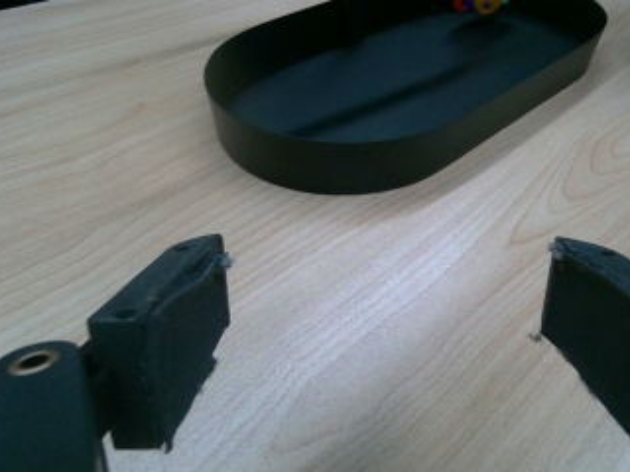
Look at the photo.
Calculate the distance from the spot at pixel (x=410, y=61) to the spot at pixel (x=577, y=99). Give it in centimeters. Digits only.
11.4
Compute the depth of the spot at pixel (x=416, y=205) in camera coordinates. Give it in centimeters. Digits only.
20.4
How far into the scene is the spot at pixel (x=402, y=378), counting from the camera? Give it in centimeters. Digits only.
14.6
depth from camera for the spot at pixel (x=142, y=132)
Give it in centimeters. Digits only.
25.6
The spot at pixel (x=410, y=61) or the spot at pixel (x=613, y=193), which one's closer?
spot at pixel (x=613, y=193)
I need the depth offset of the spot at pixel (x=577, y=99) relative to the spot at pixel (x=373, y=451), please. Give it in centimeters. Digits only.
13.2
